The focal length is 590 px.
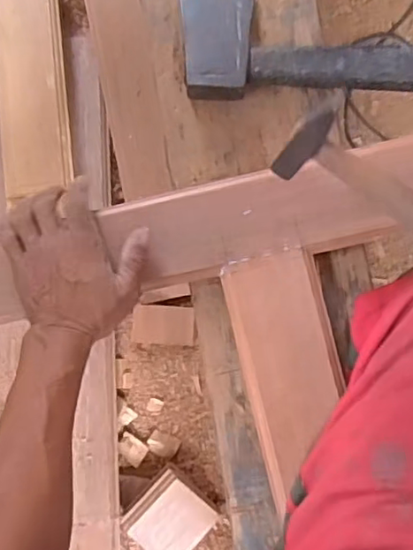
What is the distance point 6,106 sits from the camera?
2.392 feet

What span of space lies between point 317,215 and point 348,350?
136 millimetres

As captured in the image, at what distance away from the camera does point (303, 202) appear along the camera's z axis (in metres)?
0.559

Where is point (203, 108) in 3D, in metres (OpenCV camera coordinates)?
(-0.003, -0.170, 0.591)

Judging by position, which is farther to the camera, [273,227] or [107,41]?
[107,41]

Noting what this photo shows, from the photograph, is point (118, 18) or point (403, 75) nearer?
point (403, 75)

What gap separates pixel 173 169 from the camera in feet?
1.964

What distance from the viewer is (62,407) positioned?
472mm

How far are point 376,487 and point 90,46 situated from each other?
63.0 centimetres

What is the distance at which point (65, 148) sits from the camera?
721mm

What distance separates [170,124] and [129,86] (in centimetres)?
20.1

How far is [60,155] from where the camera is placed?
0.718 m

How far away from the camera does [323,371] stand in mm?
559

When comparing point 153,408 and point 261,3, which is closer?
point 261,3

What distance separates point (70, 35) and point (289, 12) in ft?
1.131

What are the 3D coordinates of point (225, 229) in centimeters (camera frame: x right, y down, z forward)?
(1.8, -4.4, 55.9)

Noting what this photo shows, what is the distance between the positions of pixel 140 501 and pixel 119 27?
0.599 metres

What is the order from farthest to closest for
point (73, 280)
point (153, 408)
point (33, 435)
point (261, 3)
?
point (153, 408) > point (261, 3) > point (73, 280) > point (33, 435)

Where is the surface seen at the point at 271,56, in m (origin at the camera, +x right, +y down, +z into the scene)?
(0.062, -0.213, 0.565)

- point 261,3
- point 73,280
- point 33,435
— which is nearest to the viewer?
point 33,435

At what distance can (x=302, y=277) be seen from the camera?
0.559m

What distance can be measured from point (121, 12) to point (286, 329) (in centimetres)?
48.1

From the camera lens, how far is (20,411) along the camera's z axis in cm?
46.2
